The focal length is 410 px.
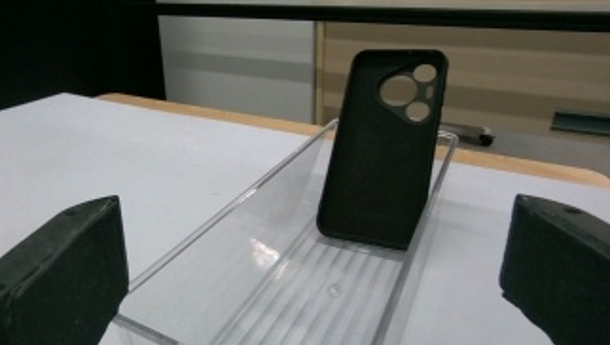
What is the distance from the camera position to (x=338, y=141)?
33.8 centimetres

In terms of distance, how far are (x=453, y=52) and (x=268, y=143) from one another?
1090mm

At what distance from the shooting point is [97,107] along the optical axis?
0.631m

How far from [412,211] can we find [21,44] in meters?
1.532

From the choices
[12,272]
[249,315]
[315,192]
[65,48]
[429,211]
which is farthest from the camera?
[65,48]

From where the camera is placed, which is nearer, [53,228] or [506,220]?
[53,228]

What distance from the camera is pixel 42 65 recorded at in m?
1.411

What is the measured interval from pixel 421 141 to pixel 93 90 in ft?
5.325

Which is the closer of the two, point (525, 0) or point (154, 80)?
point (525, 0)

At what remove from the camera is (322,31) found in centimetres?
154.3

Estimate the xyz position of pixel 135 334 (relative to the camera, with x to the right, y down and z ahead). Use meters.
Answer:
(-0.063, 0.060, 0.147)

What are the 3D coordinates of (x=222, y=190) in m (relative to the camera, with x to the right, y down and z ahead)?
(-0.079, 0.017, 0.390)

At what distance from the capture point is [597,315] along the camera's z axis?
0.237 ft

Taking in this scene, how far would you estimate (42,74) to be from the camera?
141.6 centimetres

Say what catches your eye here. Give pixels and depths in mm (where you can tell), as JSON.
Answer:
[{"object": "black phone case", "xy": [385, 148], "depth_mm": 330}, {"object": "clear plastic tray", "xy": [275, 336]}]

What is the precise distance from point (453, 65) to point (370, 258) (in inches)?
49.59

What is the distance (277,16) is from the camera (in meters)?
1.235

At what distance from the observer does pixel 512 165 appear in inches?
19.47
